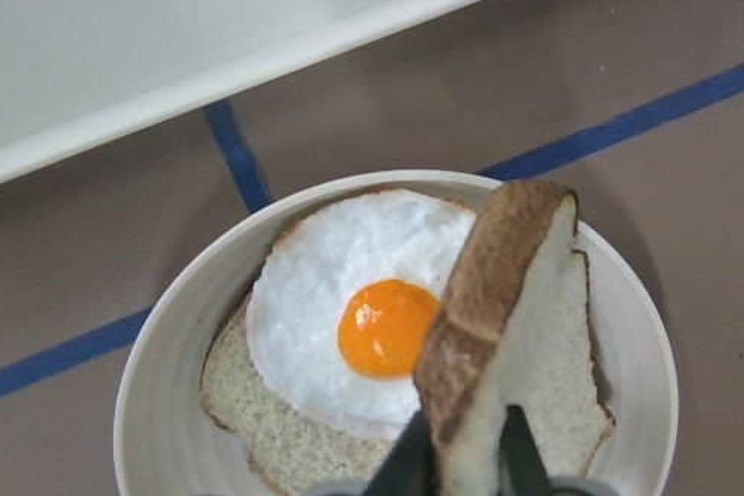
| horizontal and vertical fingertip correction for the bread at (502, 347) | right: 0.008 meters and up: 0.029 meters |
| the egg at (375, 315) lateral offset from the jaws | left: 0.022 meters |
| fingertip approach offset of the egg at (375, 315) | 0.067 meters |
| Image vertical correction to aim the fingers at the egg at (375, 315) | up |
